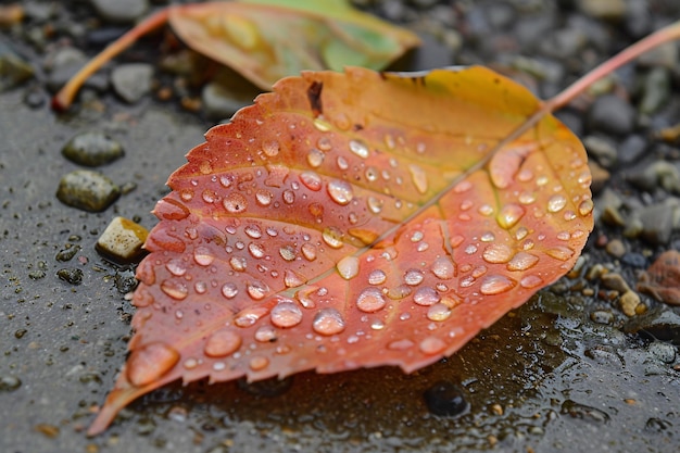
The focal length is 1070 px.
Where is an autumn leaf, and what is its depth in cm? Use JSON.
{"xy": [354, 228], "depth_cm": 14.6}
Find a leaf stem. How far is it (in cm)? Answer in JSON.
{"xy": [105, 57], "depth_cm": 18.4}
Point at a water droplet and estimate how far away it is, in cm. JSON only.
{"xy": [150, 363], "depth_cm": 12.9}
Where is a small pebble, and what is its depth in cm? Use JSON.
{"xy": [87, 190], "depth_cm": 16.4}
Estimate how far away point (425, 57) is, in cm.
19.5
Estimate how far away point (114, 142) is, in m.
0.174
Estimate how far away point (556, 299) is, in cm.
15.9
